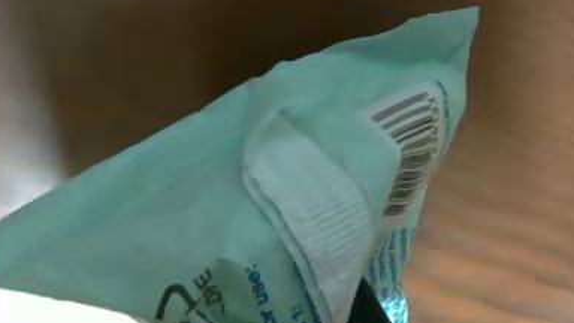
(1) How far does the camera sit from pixel 532,316, in centimeters? Return JSON.
Solution: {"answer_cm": 15.3}
(2) what is distance of pixel 159,63 to the camera
(Unit: centimeters) Return JSON.
Solution: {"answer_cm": 10.3}
(3) I need the actual distance from pixel 532,316 to pixel 159,63, not the on-screen one. (Unit: centimeters) Return JSON.
Solution: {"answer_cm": 13.6}
